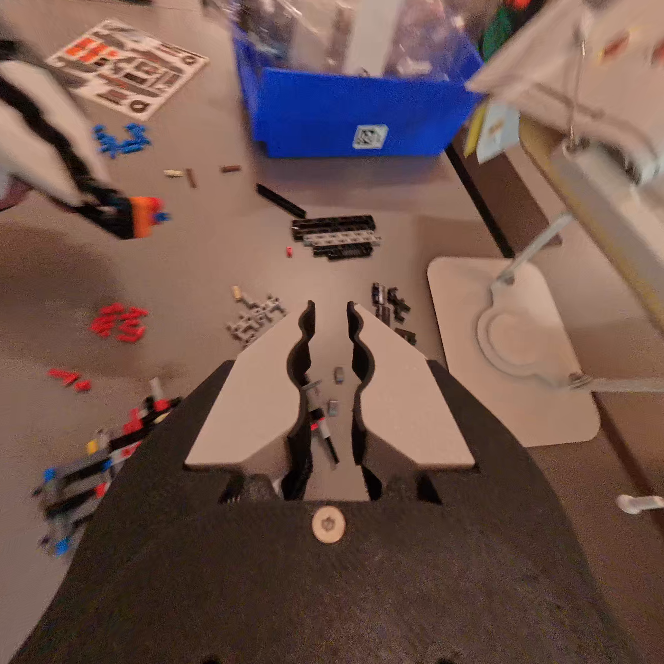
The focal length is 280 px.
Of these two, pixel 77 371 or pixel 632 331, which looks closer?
pixel 77 371

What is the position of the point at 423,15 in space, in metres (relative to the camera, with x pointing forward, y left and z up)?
(0.261, -0.086, 0.297)

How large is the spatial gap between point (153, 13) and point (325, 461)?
0.690 meters

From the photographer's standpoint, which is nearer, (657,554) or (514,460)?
(514,460)

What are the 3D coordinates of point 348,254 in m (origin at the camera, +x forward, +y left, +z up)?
(0.326, -0.019, 0.091)

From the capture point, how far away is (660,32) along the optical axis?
156 mm

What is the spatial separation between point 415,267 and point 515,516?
1.050 feet

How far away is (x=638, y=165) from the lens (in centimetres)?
15.2

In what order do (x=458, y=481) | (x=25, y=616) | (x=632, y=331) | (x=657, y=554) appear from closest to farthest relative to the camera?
1. (x=458, y=481)
2. (x=25, y=616)
3. (x=657, y=554)
4. (x=632, y=331)

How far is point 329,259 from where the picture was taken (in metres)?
0.326

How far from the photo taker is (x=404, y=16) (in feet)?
0.854

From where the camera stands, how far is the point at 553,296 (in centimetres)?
36.7

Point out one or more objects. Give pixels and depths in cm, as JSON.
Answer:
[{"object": "small axle assembly", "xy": [318, 416], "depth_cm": 23.8}, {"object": "partial build", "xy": [108, 456], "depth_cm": 21.2}, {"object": "blue bin", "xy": [344, 108], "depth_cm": 32.2}, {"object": "sticker sheet", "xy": [127, 68], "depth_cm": 37.8}]

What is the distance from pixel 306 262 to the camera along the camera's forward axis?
0.320 m

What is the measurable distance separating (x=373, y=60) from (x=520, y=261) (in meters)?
0.257

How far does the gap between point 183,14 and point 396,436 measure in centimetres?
69.8

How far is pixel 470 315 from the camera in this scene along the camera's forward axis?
1.076 feet

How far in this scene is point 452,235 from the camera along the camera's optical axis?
1.233 feet
